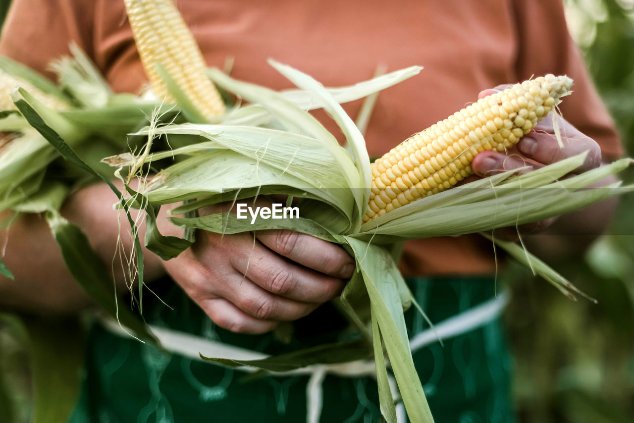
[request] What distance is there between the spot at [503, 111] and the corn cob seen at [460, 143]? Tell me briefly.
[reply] approx 30 millimetres
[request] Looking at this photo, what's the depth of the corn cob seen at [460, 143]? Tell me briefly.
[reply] Maybe 346 millimetres.
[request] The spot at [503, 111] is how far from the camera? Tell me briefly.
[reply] Roughly 333 millimetres from the viewpoint.
